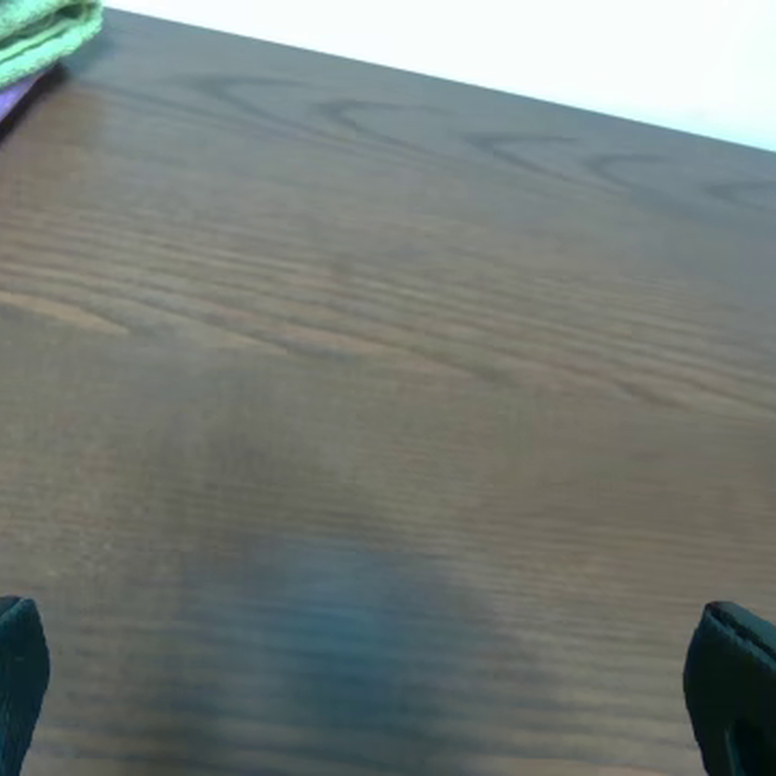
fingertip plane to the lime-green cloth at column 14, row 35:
36.2 centimetres
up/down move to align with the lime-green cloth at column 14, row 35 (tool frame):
7.9 centimetres up
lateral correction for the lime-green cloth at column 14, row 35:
left
